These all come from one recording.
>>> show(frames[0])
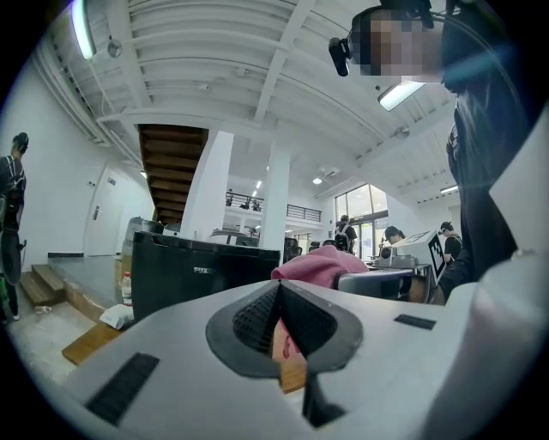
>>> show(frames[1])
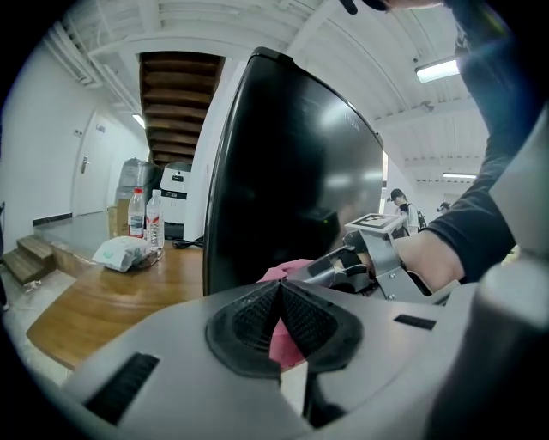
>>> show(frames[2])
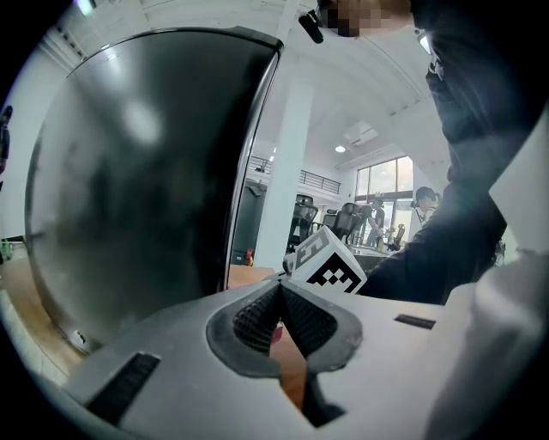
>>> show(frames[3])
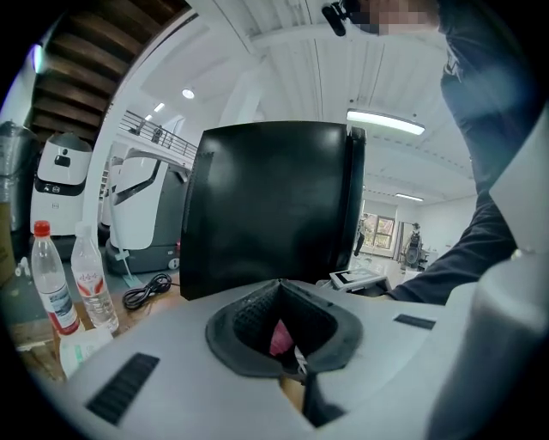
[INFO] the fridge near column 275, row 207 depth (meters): 0.2
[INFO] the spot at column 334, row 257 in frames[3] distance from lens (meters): 0.2
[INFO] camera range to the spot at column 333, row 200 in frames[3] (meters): 0.2
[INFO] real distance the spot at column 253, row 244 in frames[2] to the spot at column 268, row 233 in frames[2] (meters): 0.4
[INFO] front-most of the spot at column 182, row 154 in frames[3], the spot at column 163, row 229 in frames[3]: spot at column 163, row 229 in frames[3]
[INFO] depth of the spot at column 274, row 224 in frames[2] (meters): 1.0
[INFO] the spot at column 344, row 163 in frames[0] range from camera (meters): 2.0
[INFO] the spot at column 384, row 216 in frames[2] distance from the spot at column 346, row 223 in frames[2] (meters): 4.7
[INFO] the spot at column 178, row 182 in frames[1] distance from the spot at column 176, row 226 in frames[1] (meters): 0.6
